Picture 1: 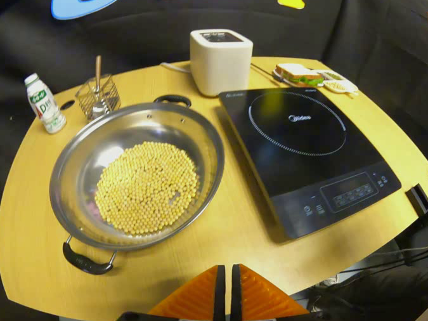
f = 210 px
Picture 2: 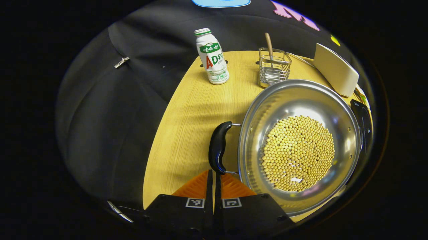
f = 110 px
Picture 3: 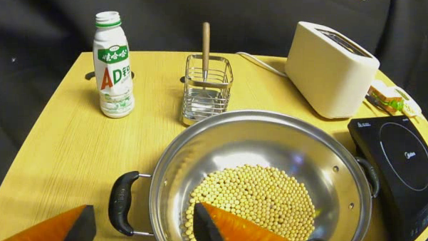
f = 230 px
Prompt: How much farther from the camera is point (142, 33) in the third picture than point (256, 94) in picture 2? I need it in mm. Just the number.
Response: 354

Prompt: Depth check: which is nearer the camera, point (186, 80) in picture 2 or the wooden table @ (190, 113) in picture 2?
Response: wooden table @ (190, 113) in picture 2

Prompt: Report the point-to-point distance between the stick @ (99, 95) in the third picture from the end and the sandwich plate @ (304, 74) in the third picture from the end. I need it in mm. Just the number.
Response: 537

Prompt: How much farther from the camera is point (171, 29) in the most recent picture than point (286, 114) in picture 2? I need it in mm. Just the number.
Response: 442

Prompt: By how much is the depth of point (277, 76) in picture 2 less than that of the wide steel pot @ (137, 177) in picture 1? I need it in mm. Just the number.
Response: 107

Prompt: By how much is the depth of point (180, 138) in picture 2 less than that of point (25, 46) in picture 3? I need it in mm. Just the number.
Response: 233

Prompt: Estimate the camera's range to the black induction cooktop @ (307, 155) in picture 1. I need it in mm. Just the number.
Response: 297

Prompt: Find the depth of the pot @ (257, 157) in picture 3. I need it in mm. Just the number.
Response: 334

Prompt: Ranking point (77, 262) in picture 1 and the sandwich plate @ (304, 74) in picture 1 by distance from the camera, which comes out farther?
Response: sandwich plate @ (304, 74) in picture 1

